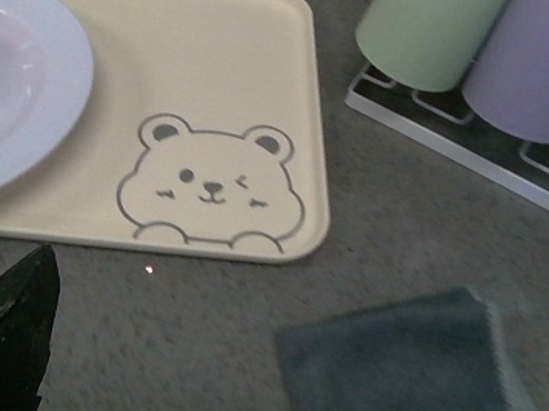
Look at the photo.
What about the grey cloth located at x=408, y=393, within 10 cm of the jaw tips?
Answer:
Nope.
